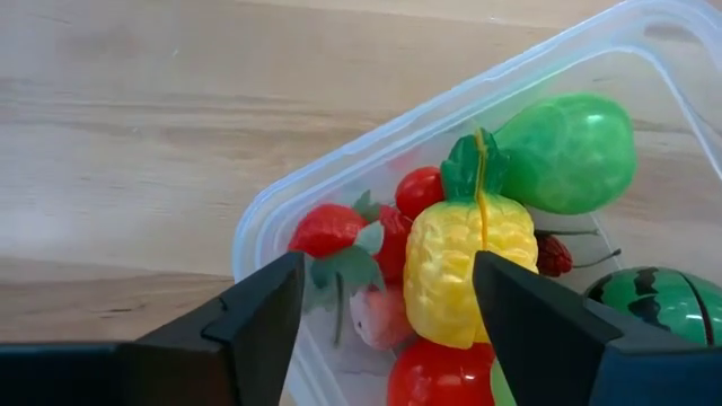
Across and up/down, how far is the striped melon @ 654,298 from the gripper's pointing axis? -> Go 9.6 cm right and 2.1 cm down.
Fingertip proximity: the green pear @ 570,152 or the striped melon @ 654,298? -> Looks like the green pear.
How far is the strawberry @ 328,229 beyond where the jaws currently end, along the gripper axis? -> 3.5 cm more.
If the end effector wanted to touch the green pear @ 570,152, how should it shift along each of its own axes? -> You'd move 6.4 cm right, 2.9 cm up and 3.3 cm forward.
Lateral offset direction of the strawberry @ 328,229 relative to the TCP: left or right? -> Hmm, left.
